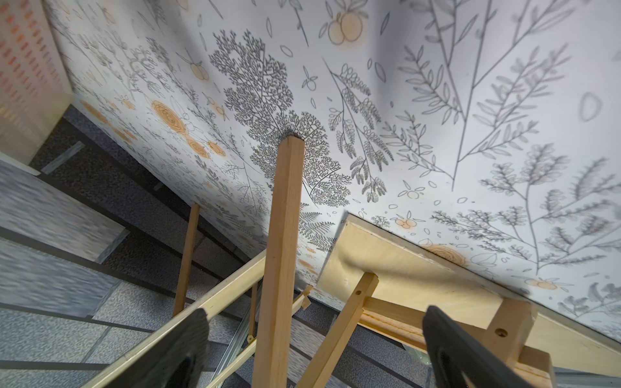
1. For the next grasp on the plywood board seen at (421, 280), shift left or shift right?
right
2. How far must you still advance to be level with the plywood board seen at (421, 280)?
approx. 0.123 meters
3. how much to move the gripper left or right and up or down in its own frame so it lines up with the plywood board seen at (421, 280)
right 0.123 meters and down 0.107 meters
